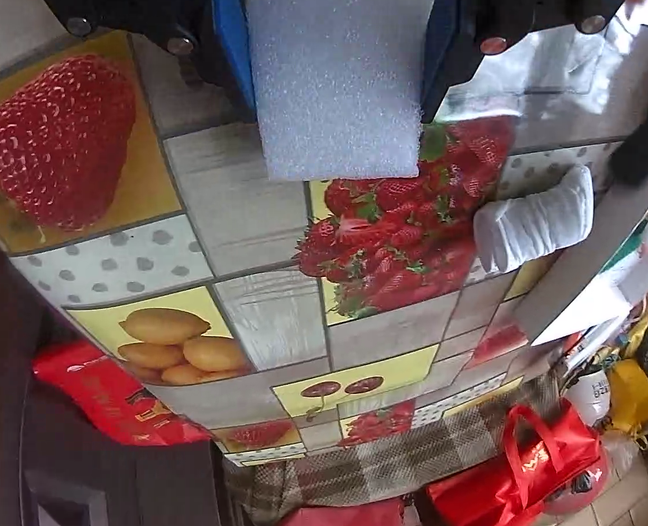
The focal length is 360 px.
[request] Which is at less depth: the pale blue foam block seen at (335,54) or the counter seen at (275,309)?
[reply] the pale blue foam block
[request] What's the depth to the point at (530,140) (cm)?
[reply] 15.7 centimetres
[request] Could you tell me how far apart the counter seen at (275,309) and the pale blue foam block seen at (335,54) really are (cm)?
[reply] 15.3 centimetres
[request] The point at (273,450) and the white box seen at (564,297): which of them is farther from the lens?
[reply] the point at (273,450)
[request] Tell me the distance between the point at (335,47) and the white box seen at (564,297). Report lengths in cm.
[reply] 27.8 centimetres
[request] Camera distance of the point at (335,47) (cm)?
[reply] 8.7 centimetres
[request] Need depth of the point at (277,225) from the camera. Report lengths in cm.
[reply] 16.3 centimetres
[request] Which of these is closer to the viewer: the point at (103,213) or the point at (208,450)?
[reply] the point at (103,213)
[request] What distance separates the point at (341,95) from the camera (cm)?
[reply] 9.7 centimetres
